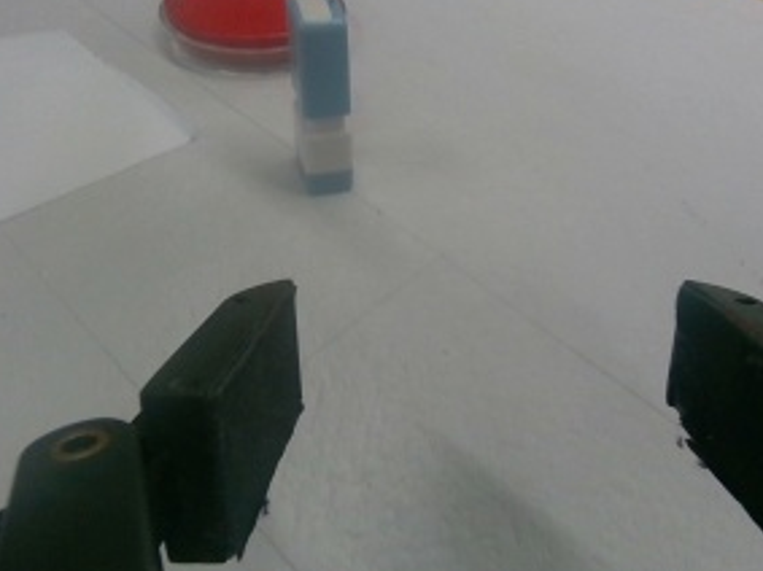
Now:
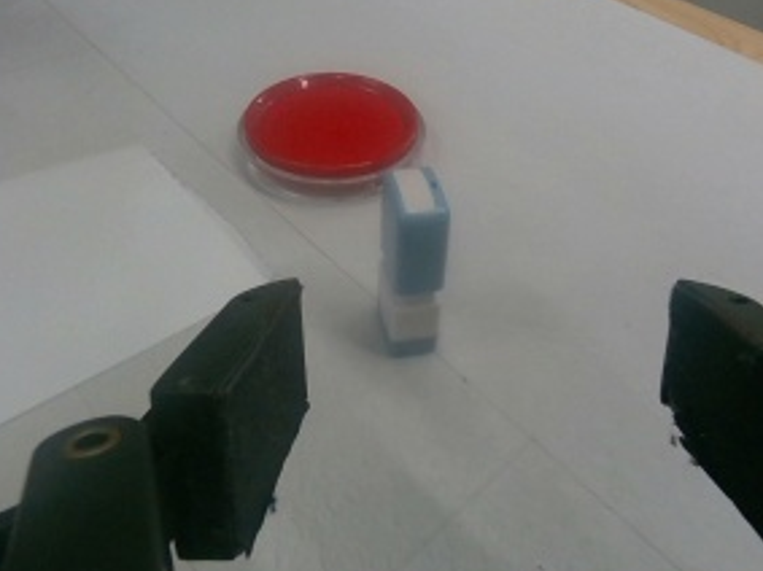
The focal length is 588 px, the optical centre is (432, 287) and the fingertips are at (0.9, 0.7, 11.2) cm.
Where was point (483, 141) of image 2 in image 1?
[406, 26]
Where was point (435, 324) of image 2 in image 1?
[348, 158]
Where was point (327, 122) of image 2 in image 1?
[248, 1]
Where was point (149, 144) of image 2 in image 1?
[71, 28]
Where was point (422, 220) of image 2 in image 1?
[320, 29]
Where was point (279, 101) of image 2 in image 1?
out of view
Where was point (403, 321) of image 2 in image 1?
[315, 151]
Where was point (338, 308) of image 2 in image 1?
[259, 159]
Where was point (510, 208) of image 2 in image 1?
[429, 80]
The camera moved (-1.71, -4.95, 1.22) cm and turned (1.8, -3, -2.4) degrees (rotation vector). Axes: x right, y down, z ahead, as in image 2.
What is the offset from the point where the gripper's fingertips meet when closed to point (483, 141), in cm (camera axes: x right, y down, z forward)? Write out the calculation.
Match in image 1: (406, 26)
Lens distortion: small
Without the rotation = (406, 26) rotated by (-1.8, 3, 2.4) degrees = (447, 48)
Parallax in y = 48 - 141 = -93 px
Pixels from centre = 48 - 287 = -239 px
Depth = (focal length * move down - pixels from centre * move ahead) / parallax = (588 * (-4.95) - (-239) * 1.22) / (-93) = (-2910.6 - (-291.58)) / (-93) = -2619.02 / (-93) = 28.2 cm
Right of the camera = (x - centre x) * depth / focal length = (483 - 432) * 28.2 / 588 = 2.4 cm
Down from the camera = (y - centre y) * depth / focal length = (141 - 287) * 28.2 / 588 = -7.0 cm
Offset = (right, down, depth) - fingertips = (2.4, -7.0, 28.2) - (0.9, 0.7, 11.2) = (1.5, -7.7, 17.0) cm
Would the fingertips close on that exact spot? no
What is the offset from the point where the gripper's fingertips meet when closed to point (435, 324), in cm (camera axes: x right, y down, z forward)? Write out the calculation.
Match in image 1: (348, 158)
Lens distortion: small
Without the rotation = (348, 158) rotated by (-1.8, 3, 2.4) degrees = (385, 175)
Parallax in y = 175 - 324 = -149 px
Pixels from centre = 175 - 287 = -112 px
Depth = (focal length * move down - pixels from centre * move ahead) / parallax = (588 * (-4.95) - (-112) * 1.22) / (-149) = (-2910.6 - (-136.64)) / (-149) = -2773.96 / (-149) = 18.6 cm
Right of the camera = (x - centre x) * depth / focal length = (435 - 432) * 18.6 / 588 = 0.1 cm
Down from the camera = (y - centre y) * depth / focal length = (324 - 287) * 18.6 / 588 = 1.2 cm
Offset = (right, down, depth) - fingertips = (0.1, 1.2, 18.6) - (0.9, 0.7, 11.2) = (-0.8, 0.5, 7.4) cm
Would the fingertips close on that exact spot? no
